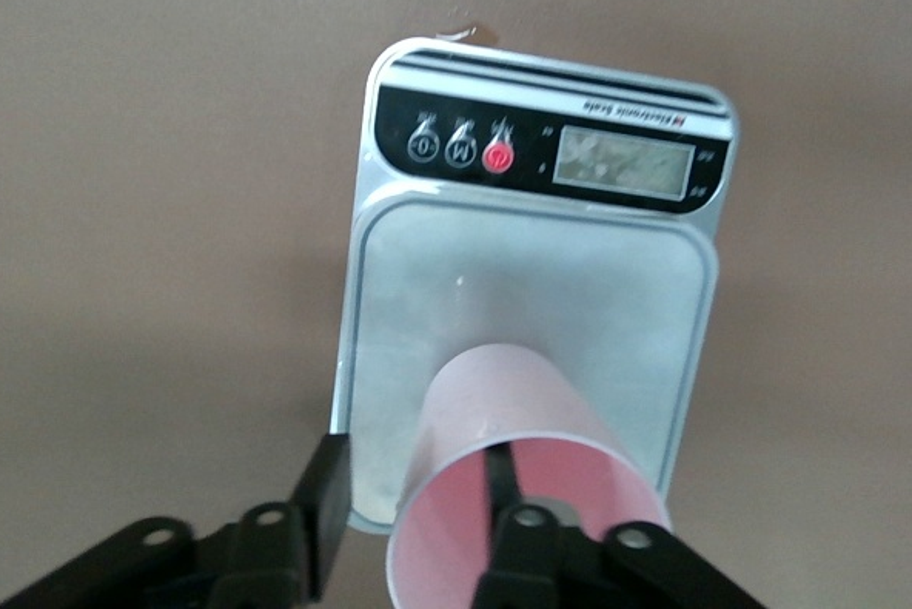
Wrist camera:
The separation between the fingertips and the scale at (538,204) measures 4.3 in.
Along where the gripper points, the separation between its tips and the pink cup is 0.6 in.
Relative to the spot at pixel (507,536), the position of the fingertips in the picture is higher.
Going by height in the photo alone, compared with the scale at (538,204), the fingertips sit lower.
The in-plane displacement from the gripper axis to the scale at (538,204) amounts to 1.7 in to the right and 2.8 in up.
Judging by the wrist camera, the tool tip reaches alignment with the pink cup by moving up.
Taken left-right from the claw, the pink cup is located 0.9 in to the right.
